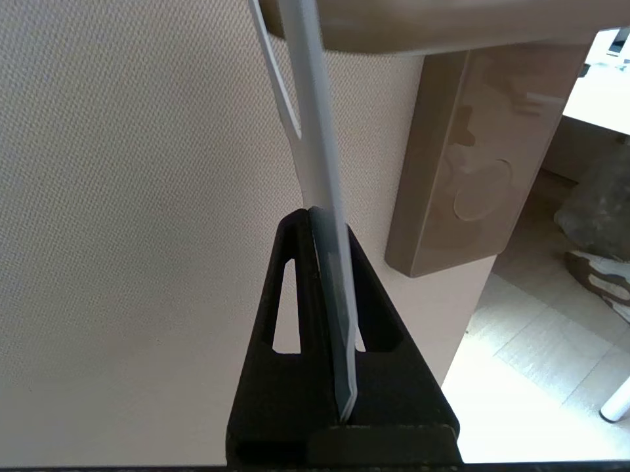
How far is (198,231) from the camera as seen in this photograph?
0.553 ft

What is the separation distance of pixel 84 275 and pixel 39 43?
8.2 centimetres

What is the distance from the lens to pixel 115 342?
17.9 centimetres

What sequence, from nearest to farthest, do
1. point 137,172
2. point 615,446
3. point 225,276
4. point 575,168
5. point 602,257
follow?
1. point 137,172
2. point 225,276
3. point 615,446
4. point 602,257
5. point 575,168

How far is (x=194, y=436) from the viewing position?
252 mm

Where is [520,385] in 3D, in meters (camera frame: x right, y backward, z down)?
(0.556, -1.196, 0.410)

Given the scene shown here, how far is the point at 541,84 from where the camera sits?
0.194 meters

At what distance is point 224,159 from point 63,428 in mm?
156

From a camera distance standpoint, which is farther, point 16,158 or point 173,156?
point 173,156

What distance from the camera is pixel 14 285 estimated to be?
141 millimetres

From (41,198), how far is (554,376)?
1.388 metres

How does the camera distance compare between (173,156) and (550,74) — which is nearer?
(173,156)

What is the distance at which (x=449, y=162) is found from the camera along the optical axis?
19.8cm

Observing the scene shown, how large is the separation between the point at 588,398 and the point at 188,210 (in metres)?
1.356

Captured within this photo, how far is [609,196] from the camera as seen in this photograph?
4.968ft

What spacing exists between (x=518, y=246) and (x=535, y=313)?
330 mm

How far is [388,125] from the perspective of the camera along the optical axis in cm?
18.8

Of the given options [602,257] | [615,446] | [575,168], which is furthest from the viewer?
[575,168]

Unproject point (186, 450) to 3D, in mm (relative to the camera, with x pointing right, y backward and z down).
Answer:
(-81, -257, 136)

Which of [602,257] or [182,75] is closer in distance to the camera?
[182,75]

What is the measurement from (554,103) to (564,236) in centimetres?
173.7

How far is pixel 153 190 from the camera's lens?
0.486 feet

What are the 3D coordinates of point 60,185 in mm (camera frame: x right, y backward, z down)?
(-83, -130, -17)
